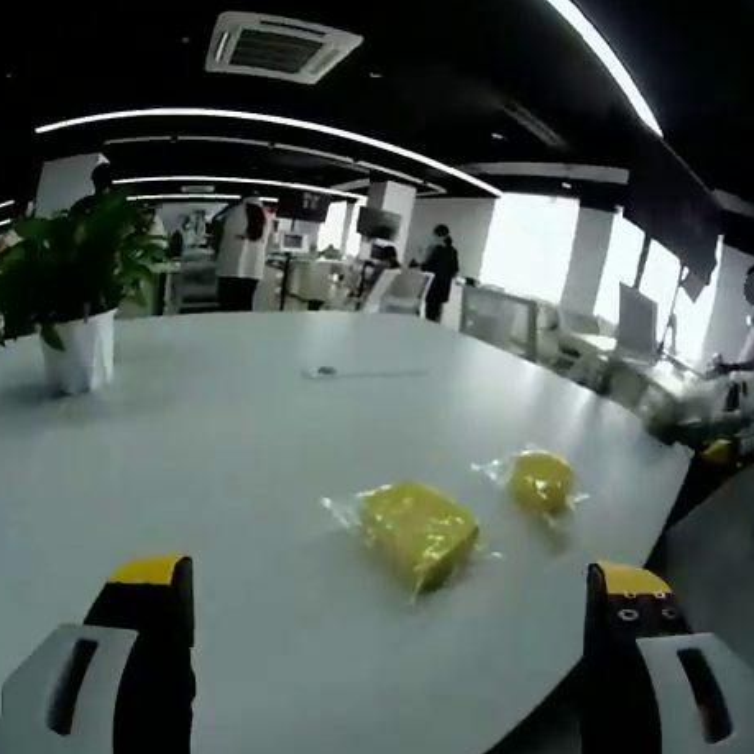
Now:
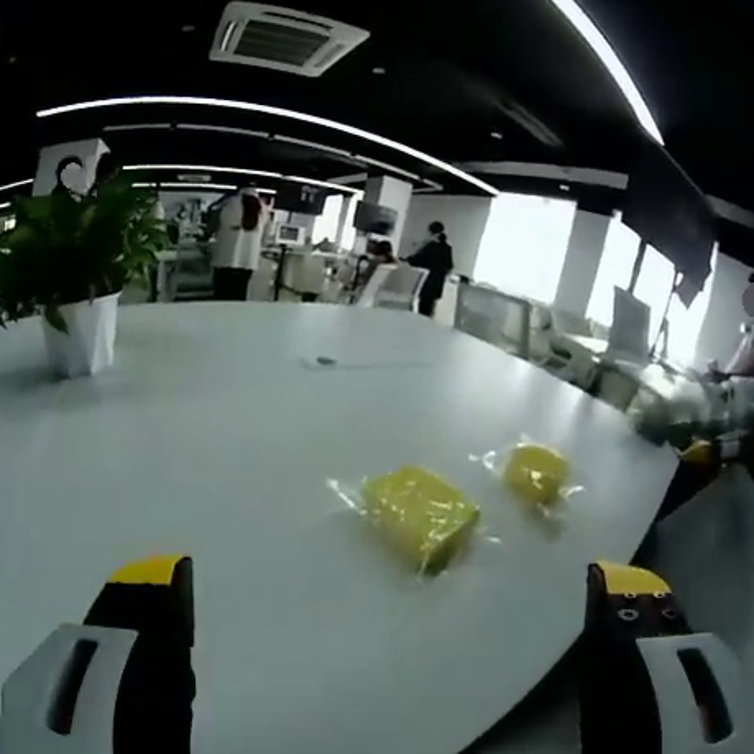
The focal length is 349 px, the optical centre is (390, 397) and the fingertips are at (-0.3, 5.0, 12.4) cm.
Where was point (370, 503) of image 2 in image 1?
[365, 521]
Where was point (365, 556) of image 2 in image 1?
[361, 575]
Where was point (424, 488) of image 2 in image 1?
[421, 505]
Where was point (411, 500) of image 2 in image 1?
[406, 518]
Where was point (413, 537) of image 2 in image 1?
[408, 557]
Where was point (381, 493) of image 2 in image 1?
[377, 511]
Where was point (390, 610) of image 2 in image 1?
[383, 630]
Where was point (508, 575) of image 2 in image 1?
[510, 592]
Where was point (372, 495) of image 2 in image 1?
[367, 513]
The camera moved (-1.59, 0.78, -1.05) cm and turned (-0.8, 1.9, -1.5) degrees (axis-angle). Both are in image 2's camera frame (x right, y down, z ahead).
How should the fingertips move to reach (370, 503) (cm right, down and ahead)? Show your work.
Match in image 1: (365, 521)
Lens distortion: small
With the camera's turn undone = (365, 521) rotated by (0.8, -1.9, 1.5) degrees = (350, 515)
Disparity in x = 350 − 370 = -20 px
Pixels from centre = 350 − 390 = -40 px
Depth = (focal length × move right − pixels from centre × move ahead) / disparity = (349 × (-1.59) − (-40) × (-1.05)) / (-20) = (-554.91 − 42) / (-20) = -596.91 / (-20) = 29.8 cm
Right of the camera ≈ -1.8 cm
Down from the camera ≈ 9.4 cm
Offset = (right, down, depth) − fingertips = (-1.8, 9.4, 29.8) − (-0.3, 5.0, 12.4) = (-1.5, 4.4, 17.4) cm
Between the fingers? no
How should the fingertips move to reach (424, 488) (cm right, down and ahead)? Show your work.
Match in image 1: (421, 505)
Lens distortion: small
With the camera's turn undone = (421, 505) rotated by (0.8, -1.9, 1.5) degrees = (407, 500)
Disparity in x = 407 − 424 = -17 px
Pixels from centre = 407 − 390 = 17 px
Depth = (focal length × move right − pixels from centre × move ahead) / disparity = (349 × (-1.59) − 17 × (-1.05)) / (-17) = (-554.91 − (-17.85)) / (-17) = -537.06 / (-17) = 31.6 cm
Right of the camera ≈ 3.2 cm
Down from the camera ≈ 8.5 cm
Offset = (right, down, depth) − fingertips = (3.2, 8.5, 31.6) − (-0.3, 5.0, 12.4) = (3.5, 3.5, 19.2) cm
Between the fingers? no
